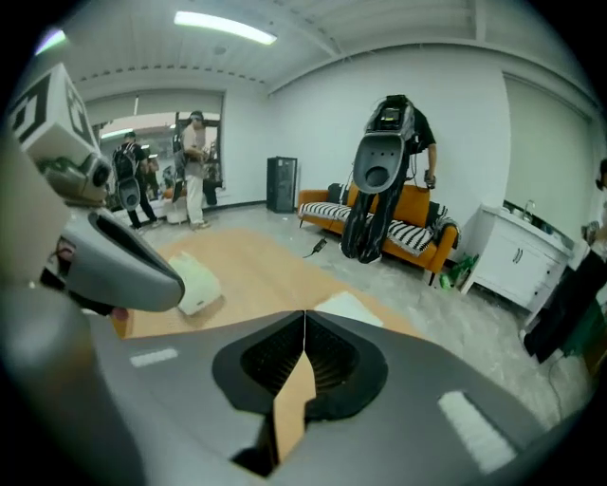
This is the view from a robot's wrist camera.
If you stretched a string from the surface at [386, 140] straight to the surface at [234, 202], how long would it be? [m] 3.0 m
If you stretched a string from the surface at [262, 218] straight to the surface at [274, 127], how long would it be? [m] 2.0 m
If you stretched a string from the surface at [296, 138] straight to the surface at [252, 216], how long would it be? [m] 1.6 m
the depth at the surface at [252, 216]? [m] 2.3 m
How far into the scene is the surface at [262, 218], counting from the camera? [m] 2.3 m
